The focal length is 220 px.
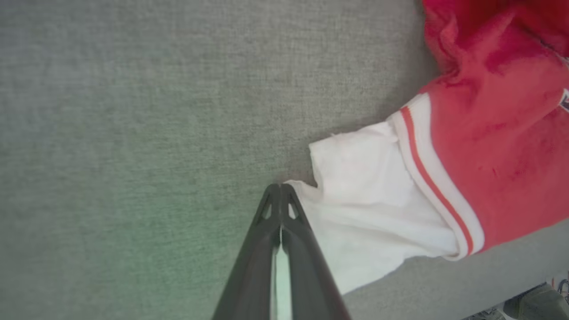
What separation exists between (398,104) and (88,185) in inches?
5.61

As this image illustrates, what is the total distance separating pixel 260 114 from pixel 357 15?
6.2 cm

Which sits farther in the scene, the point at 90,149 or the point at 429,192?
the point at 429,192

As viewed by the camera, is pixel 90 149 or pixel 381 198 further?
pixel 381 198

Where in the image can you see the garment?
(489, 156)

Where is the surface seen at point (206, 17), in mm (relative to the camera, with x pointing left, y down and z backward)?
(30, -54, -85)

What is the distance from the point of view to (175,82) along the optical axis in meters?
0.09

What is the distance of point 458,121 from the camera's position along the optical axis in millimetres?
101

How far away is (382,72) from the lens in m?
0.10

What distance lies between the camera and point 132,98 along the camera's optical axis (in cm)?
8.4

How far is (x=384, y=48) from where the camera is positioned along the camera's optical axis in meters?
0.10

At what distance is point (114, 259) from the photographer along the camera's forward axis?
93 mm

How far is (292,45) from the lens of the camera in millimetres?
93

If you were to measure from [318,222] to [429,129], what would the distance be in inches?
2.68

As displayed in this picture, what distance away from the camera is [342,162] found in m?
0.10

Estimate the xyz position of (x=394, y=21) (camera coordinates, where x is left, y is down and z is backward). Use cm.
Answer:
(-5.2, -6.2, -9.9)

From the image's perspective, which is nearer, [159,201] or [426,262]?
[159,201]

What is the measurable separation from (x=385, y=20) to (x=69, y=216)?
0.16 metres
